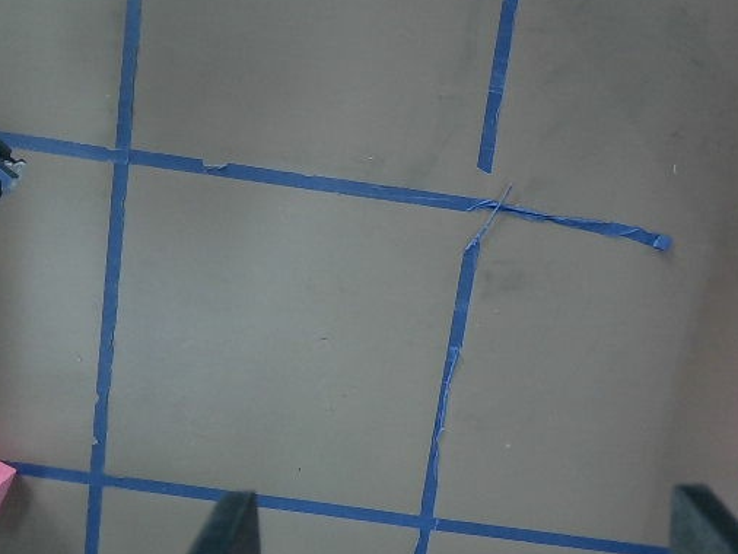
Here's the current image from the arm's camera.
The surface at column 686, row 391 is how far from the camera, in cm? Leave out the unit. 47.2
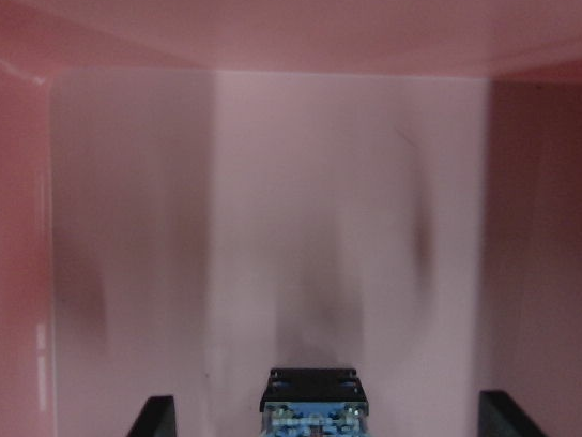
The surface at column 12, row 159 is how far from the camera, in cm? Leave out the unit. 16.0
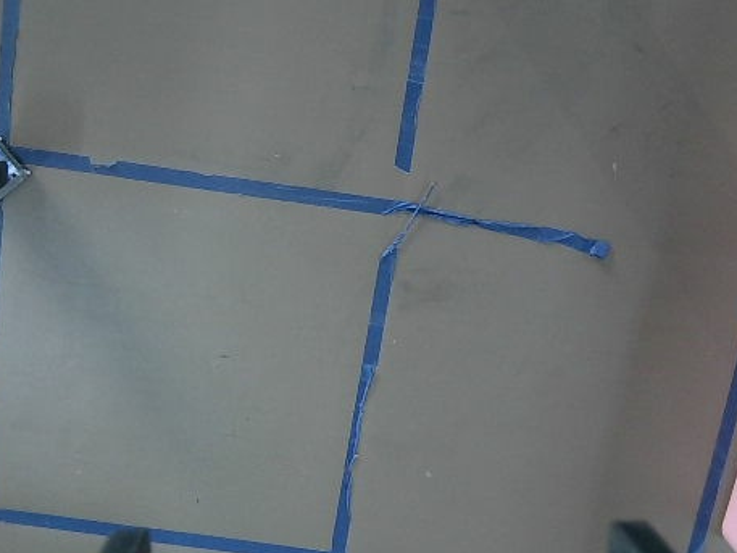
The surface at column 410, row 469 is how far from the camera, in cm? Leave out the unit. 49.1
